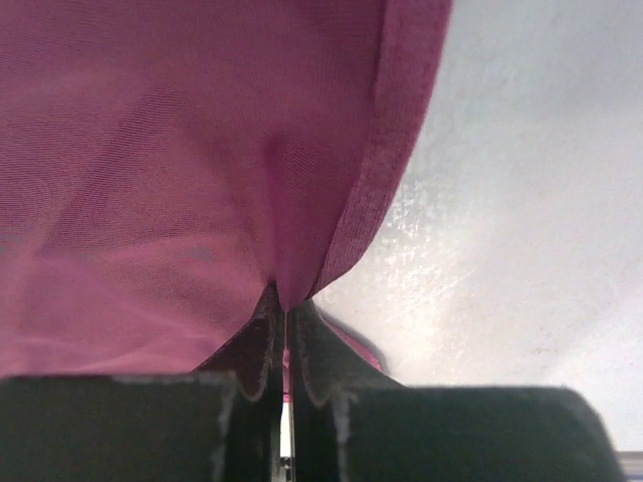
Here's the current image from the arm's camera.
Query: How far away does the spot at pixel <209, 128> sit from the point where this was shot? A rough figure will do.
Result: ~10cm
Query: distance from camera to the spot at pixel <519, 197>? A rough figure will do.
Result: ~12cm
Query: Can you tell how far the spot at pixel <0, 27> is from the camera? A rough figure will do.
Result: ~8cm
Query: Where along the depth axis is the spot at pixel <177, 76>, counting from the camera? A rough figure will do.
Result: ~8cm
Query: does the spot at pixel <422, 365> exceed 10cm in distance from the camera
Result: yes
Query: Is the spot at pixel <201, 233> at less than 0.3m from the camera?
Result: yes
